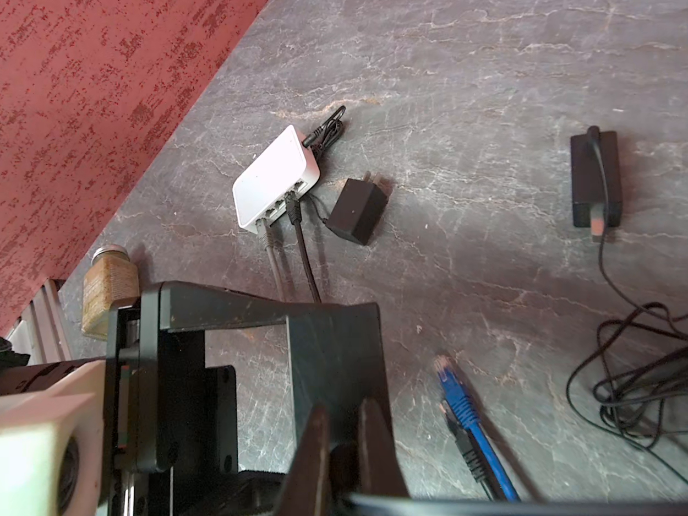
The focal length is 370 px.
What's the minimum gripper opening that fits around the black adapter seen at x=360, y=205? Round it. -> 4 cm
